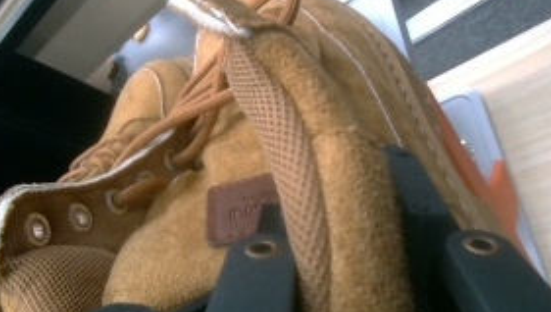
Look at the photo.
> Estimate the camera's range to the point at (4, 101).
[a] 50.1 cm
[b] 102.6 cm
[b]
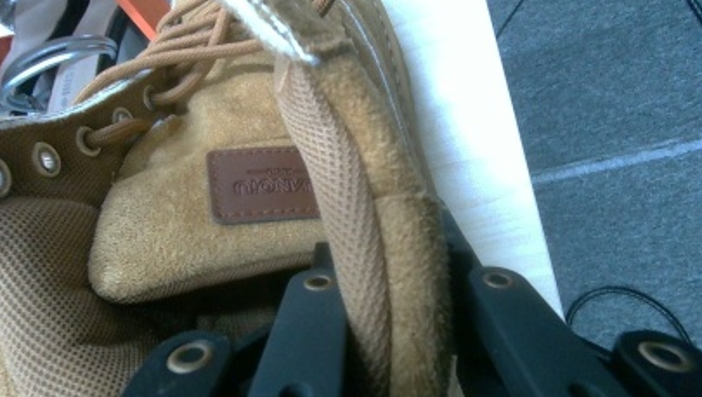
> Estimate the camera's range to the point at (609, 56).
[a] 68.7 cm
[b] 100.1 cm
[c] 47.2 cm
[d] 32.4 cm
[a]
